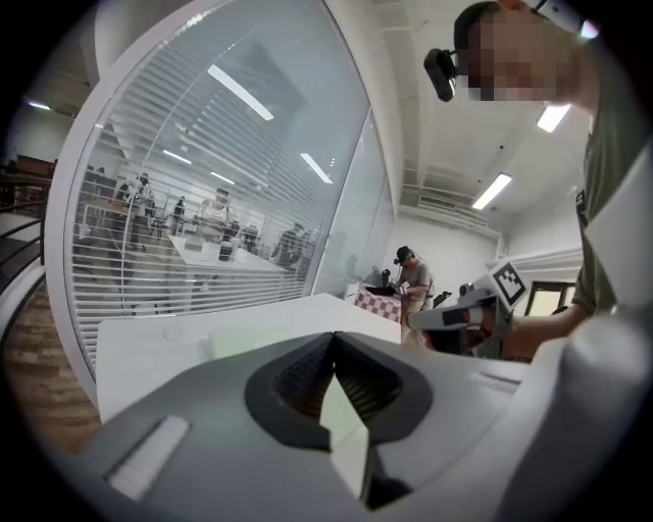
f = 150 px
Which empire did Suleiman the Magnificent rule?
The Ottoman Empire
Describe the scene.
A gripper is in the foreground with a pale, thin piece between its dark jaws, above a white table. A person wearing head-mounted gear is on the right, and another person in a cap stands farther back. On the left, a large glass wall with blinds looks onto a room with tables and more figures.
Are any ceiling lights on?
Yes, several are lit.
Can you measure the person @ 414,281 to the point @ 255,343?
193.7 cm
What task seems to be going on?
Someone seems to be using a hand-held gripper to handle a thin, pale green piece, perhaps paper, at a white table.
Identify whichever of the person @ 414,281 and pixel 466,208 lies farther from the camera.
pixel 466,208
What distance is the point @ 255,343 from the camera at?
36.5 cm
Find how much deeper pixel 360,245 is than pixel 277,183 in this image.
115.9 cm
